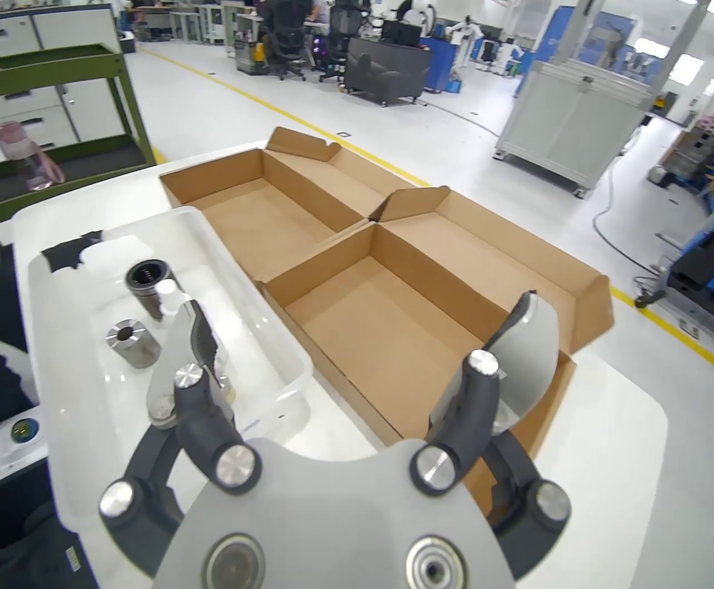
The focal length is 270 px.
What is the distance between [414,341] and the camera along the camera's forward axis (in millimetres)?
366

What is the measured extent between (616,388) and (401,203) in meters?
0.416

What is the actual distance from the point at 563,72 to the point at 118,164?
258.4 centimetres

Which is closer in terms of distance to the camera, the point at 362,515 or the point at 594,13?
the point at 362,515

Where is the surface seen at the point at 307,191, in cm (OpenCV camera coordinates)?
(-8.1, -17.1, 51.2)

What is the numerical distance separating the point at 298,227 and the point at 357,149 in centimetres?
184.8

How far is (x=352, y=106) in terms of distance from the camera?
288.3cm

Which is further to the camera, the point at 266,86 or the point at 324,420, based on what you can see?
the point at 266,86

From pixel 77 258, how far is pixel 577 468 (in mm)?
631

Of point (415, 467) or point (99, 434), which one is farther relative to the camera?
point (99, 434)

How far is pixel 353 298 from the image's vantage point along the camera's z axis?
1.330 ft

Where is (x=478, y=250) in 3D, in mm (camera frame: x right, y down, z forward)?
(226, -52, 459)

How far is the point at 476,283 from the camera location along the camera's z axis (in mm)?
367

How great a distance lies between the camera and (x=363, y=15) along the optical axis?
9.834 ft

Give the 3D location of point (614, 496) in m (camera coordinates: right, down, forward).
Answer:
(0.296, 0.240, 0.253)

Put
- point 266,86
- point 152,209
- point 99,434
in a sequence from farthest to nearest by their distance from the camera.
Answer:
point 266,86, point 152,209, point 99,434

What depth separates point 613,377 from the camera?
34.9cm

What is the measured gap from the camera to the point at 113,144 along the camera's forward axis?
0.992m

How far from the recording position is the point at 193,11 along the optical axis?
4164 millimetres

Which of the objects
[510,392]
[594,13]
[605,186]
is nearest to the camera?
[510,392]

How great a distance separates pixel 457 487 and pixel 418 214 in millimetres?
495

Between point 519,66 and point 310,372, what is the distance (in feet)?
22.304

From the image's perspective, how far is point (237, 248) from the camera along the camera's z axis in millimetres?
450
